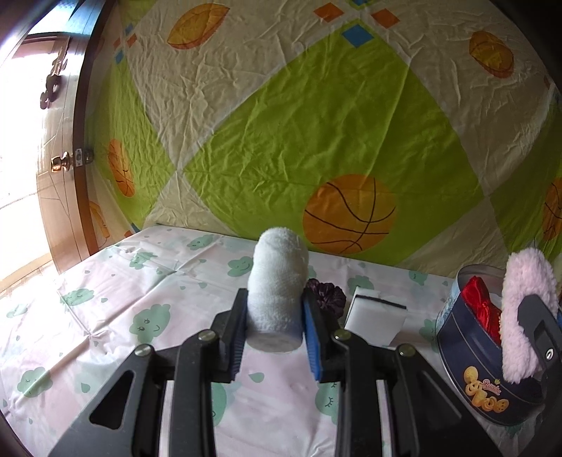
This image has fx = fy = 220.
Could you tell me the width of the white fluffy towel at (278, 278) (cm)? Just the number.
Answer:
3.0
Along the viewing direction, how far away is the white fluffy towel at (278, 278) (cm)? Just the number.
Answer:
11.3
